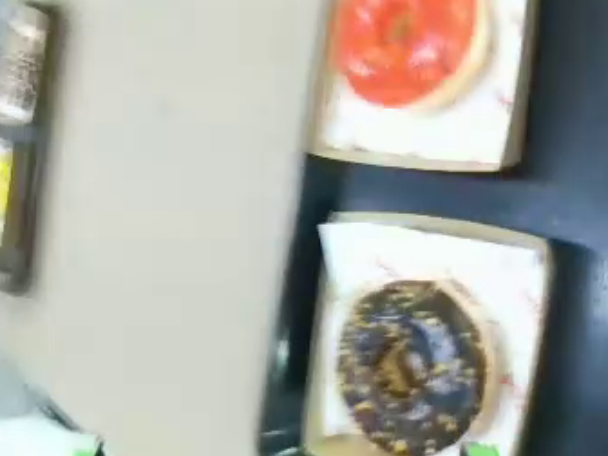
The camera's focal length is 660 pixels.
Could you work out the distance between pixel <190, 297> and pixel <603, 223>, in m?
About 0.345 m.
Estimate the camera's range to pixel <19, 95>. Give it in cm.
About 77.8 cm.
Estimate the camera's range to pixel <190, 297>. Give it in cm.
About 53.8 cm.
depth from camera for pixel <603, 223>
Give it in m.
About 0.295 m.
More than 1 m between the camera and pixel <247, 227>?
Nope.
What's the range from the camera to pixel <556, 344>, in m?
About 0.307 m.
